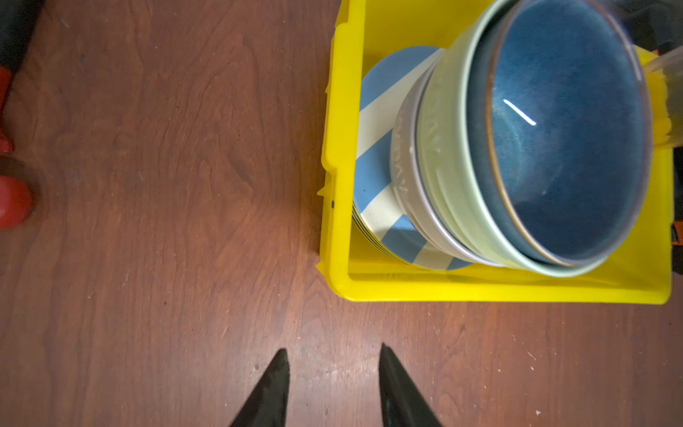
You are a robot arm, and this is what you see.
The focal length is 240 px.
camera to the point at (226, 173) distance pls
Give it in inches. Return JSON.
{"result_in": 8.8}
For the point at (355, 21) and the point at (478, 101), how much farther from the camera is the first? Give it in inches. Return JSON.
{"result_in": 1.9}
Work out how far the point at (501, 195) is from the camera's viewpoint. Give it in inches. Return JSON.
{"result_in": 4.4}
